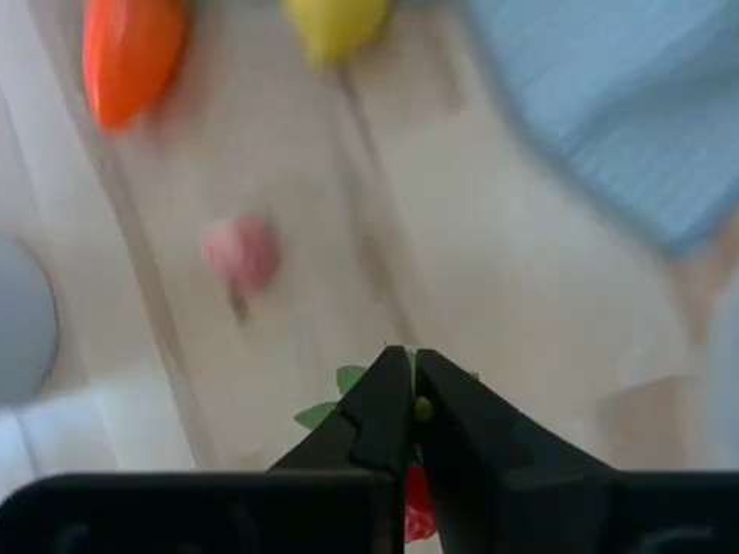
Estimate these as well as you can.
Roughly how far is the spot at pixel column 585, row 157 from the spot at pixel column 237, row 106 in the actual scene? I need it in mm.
~152 mm
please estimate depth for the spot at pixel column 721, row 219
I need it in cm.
~18.2 cm
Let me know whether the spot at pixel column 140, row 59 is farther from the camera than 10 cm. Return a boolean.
true
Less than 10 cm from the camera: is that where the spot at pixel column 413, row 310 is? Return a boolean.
false
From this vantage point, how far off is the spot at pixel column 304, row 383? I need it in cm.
~22.2 cm
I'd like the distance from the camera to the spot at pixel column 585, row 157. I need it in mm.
~191 mm
